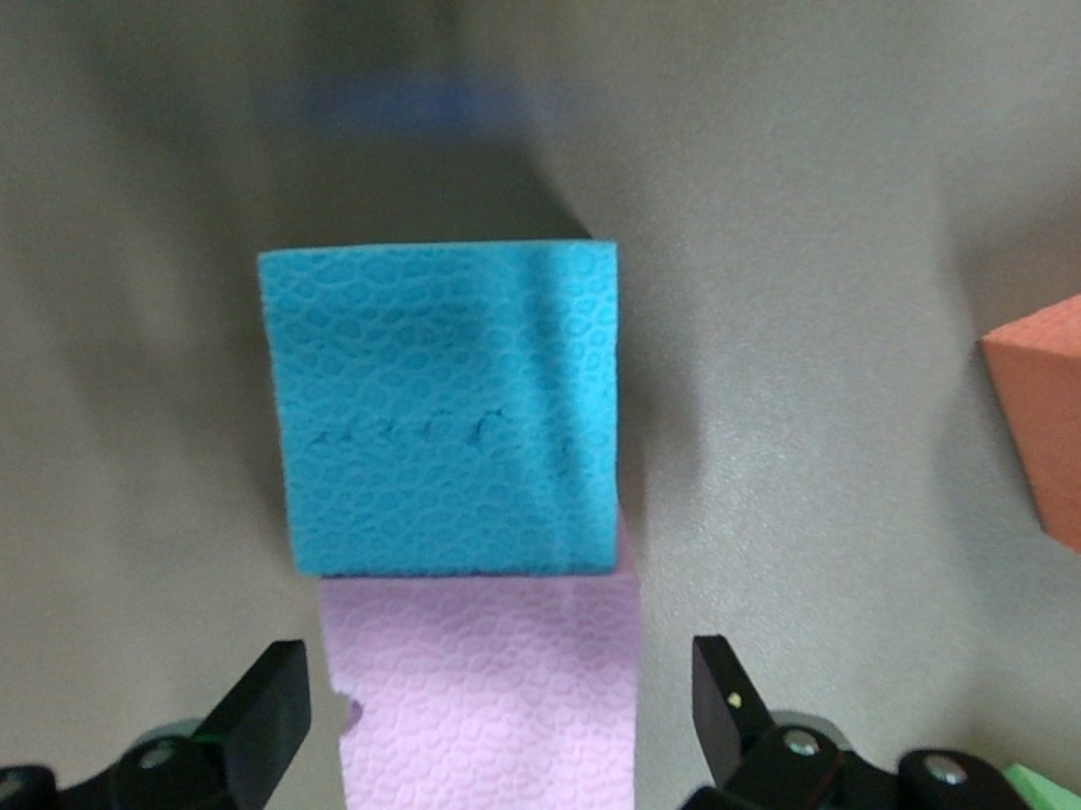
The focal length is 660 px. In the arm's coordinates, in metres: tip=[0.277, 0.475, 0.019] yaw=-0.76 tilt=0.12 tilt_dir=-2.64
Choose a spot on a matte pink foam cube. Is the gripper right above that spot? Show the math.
Matte pink foam cube: pixel (490, 684)
Spot straight below the gripper: (501, 645)
Offset right in the image ≈ 0.001 m
Offset up in the image ≈ 0.013 m (measured parallel to the ground, though from here the point appears below the landing spot)
Image right, in the arm's axes = (cos(yaw), sin(yaw)) = (cos(-0.76), sin(-0.76)) = (0.725, -0.689)
Image up, in the arm's axes = (-sin(yaw), cos(yaw)) = (0.689, 0.725)
Move = offset right * image right + offset up * image up = 0.001 * (0.725, -0.689) + 0.013 * (0.689, 0.725) = (0.010, 0.009) m
Target = tip + move = (0.277, 0.475) + (0.010, 0.009) = (0.287, 0.484) m
Distance to move = sqrt(0.010^2 + 0.009^2) = 0.013 m
Lined up (within 0.02 m)? 0.013 < 0.02, so yes
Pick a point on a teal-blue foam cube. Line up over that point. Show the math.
Teal-blue foam cube: pixel (445, 405)
Spot straight below the gripper: (501, 645)
Offset right in the image ≈ -0.006 m
Offset up in the image ≈ 0.069 m
Image right, in the arm's axes = (cos(yaw), sin(yaw)) = (cos(-0.76), sin(-0.76)) = (0.725, -0.689)
Image up, in the arm's axes = (-sin(yaw), cos(yaw)) = (0.689, 0.725)
Move = offset right * image right + offset up * image up = -0.006 * (0.725, -0.689) + 0.069 * (0.689, 0.725) = (0.043, 0.054) m
Target = tip + move = (0.277, 0.475) + (0.043, 0.054) = (0.320, 0.529) m
Distance to move = sqrt(0.043^2 + 0.054^2) = 0.069 m
Lined up to begin with (within 0.02 m)? 0.069 >= 0.02, so no
